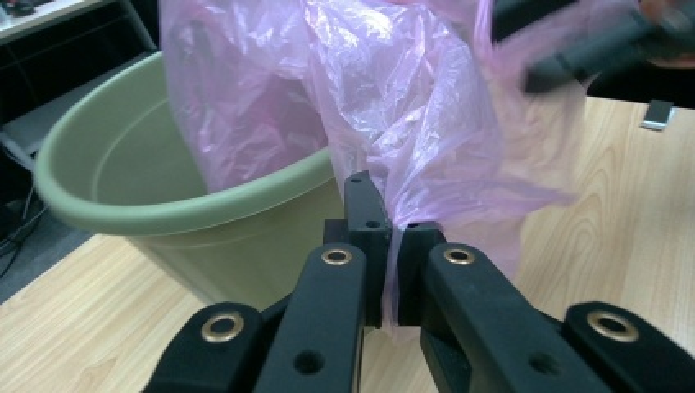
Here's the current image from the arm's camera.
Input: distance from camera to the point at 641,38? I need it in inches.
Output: about 5.4 inches
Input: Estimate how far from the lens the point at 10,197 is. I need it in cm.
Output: about 157.9 centimetres
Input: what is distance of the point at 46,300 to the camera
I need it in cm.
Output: about 37.6 centimetres
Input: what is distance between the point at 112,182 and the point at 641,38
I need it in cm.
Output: about 28.2 centimetres
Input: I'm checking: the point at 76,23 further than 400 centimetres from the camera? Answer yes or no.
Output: no
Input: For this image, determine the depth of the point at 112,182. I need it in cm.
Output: about 22.4 centimetres
